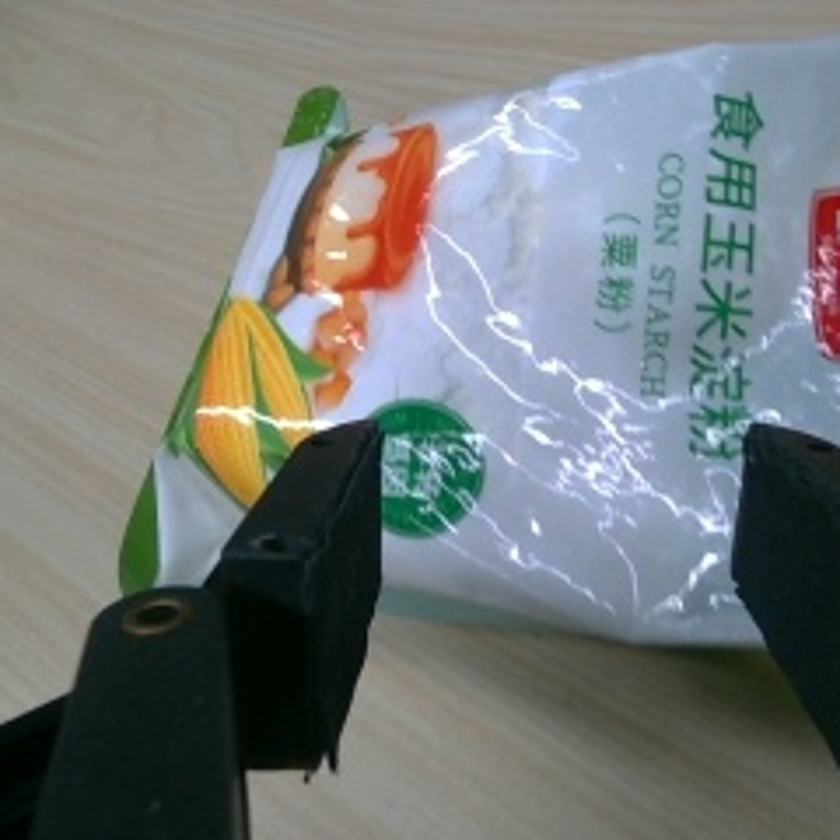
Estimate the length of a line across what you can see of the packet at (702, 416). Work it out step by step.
True size ≈ 11.5 cm
Edges: (674, 643), (749, 46)
Apparent size = sqrt((749 - 674)^2 + (643 - 46)^2) = 602 px
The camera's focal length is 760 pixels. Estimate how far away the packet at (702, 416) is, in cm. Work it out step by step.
Depth = focal length * true size / apparent size = 760 * 11.5 / 602 = 14.5 cm
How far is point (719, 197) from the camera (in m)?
0.14
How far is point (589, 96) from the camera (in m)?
0.15
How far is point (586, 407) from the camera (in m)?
0.14
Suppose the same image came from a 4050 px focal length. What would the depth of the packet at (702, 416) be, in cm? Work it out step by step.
Depth = focal length * true size / apparent size = 4050 * 11.5 / 602 = 77.4 cm
